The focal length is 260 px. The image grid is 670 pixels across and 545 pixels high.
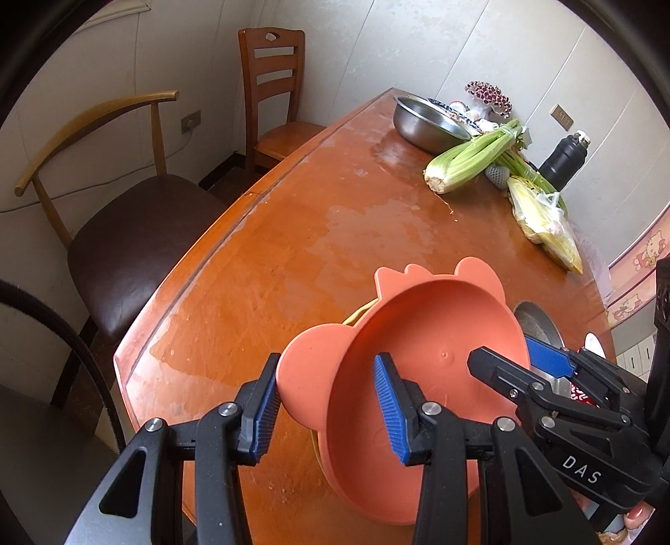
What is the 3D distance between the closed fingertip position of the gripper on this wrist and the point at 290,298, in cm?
6.1

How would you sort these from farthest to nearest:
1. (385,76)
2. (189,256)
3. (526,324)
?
(385,76) → (526,324) → (189,256)

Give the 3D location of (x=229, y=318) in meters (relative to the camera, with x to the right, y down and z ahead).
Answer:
(-0.066, 0.017, 0.155)

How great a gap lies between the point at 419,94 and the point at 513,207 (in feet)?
2.525

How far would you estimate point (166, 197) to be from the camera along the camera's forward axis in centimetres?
54.4

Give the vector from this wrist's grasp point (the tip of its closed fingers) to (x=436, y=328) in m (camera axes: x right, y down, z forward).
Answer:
(0.067, -0.012, 0.022)

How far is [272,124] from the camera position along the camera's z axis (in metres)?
1.047

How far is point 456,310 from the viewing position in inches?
6.05

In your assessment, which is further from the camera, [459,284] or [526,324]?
[526,324]

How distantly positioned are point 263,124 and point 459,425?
1.380 meters

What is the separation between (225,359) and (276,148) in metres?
0.900

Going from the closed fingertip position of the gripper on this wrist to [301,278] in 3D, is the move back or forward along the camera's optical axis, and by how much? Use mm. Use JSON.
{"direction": "forward", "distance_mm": 55}

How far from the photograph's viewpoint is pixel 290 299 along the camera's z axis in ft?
0.572

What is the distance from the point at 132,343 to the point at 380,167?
32.9 centimetres

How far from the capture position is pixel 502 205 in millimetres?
392

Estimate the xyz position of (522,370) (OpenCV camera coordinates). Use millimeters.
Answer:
(98, 40, 101)

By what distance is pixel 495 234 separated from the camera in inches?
12.38

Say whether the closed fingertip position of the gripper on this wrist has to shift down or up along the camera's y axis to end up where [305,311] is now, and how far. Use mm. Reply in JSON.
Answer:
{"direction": "up", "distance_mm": 22}

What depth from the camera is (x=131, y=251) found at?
1.444 feet

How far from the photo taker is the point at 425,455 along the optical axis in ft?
0.207

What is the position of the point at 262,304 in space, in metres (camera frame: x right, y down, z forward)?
(-0.046, 0.008, 0.167)

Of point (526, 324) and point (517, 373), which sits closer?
point (517, 373)

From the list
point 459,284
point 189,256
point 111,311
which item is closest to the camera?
point 459,284

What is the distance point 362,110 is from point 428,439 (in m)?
0.567

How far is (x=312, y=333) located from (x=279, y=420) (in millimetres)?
64

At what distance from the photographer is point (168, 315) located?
143 millimetres

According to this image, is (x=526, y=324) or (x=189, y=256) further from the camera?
(x=526, y=324)
